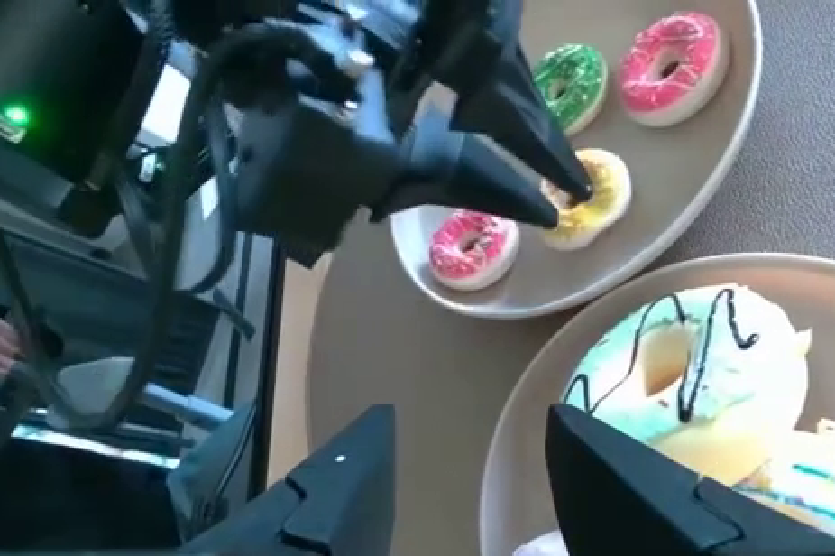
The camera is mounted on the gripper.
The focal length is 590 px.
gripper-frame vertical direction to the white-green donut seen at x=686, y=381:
Down.
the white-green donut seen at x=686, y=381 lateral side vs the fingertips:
Right.
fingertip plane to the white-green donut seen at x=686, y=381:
6.6 cm.
